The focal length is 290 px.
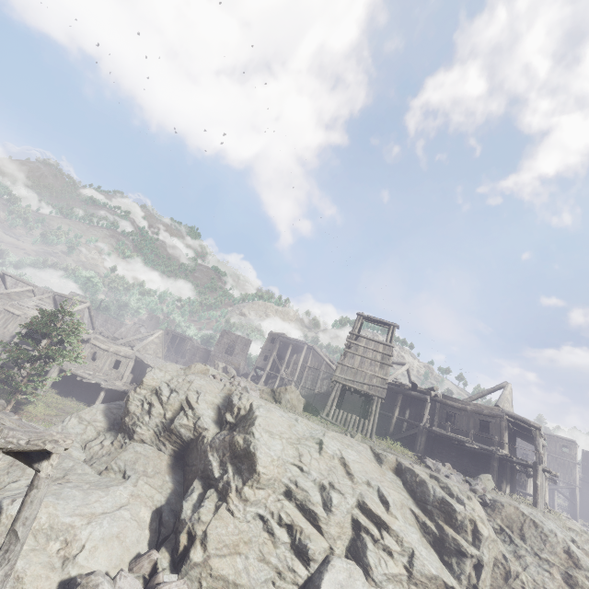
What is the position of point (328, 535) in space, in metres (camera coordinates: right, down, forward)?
(1.21, 8.69, 10.63)

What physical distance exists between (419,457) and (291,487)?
975 cm

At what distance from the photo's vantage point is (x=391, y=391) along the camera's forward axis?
2612 cm

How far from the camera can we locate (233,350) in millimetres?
61031

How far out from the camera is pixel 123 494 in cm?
1146

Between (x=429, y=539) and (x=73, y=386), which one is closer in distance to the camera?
(x=429, y=539)

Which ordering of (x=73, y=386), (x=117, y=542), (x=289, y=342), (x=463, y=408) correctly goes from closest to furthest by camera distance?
(x=117, y=542) → (x=463, y=408) → (x=73, y=386) → (x=289, y=342)

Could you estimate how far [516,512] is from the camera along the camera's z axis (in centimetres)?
1341

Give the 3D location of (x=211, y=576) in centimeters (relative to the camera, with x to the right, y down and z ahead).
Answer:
(-255, 863, 901)

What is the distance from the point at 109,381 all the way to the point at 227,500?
21.2 m

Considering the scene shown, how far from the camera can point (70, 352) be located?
65.0 ft

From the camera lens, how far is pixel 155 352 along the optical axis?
114 feet

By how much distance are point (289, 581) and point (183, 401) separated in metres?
8.78

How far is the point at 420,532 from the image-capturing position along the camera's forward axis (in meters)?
12.0

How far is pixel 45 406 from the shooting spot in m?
21.7

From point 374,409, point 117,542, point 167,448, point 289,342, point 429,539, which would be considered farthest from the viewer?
point 289,342

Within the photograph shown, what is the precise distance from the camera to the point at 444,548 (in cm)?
1147

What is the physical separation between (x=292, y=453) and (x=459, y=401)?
18537 millimetres

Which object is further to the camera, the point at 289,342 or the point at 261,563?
the point at 289,342

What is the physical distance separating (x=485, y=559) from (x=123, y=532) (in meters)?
13.4

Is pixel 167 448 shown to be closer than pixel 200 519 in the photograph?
No

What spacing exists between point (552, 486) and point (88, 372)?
60.5 metres

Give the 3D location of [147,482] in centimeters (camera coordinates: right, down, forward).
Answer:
(-621, 796, 1245)
